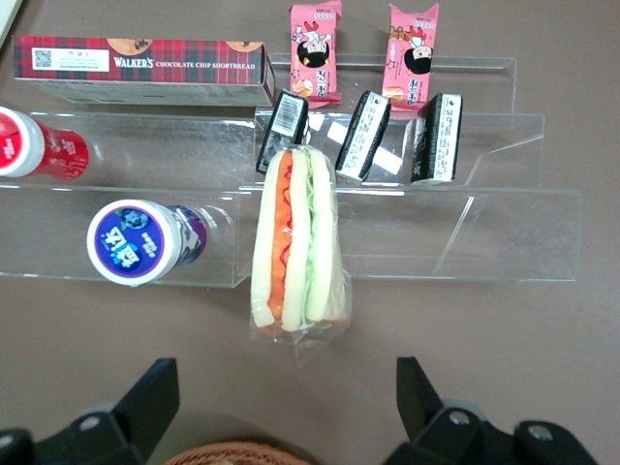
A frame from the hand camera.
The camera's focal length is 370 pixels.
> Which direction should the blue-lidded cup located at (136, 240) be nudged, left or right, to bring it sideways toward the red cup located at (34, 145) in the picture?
left
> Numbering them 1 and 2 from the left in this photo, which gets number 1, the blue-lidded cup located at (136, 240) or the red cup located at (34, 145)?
the red cup
